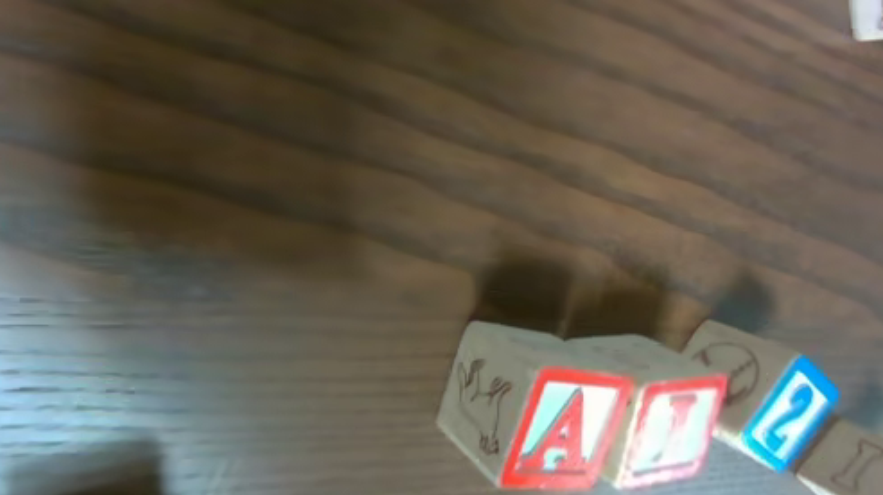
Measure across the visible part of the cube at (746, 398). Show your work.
Actual size ≈ 3.1 cm
Edges: (724, 439), (778, 344)
Apparent size = √((778 − 724)² + (439 − 344)²) = 109 px
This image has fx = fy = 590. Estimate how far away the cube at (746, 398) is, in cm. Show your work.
Depth = focal length × actual size ÷ apparent size = 590 × 3.1 ÷ 109 = 16.8 cm
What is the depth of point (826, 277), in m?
0.199
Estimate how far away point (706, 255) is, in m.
0.173
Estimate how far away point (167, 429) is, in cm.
12.8
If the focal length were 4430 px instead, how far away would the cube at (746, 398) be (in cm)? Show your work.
Depth = focal length × actual size ÷ apparent size = 4430 × 3.1 ÷ 109 = 126.0 cm
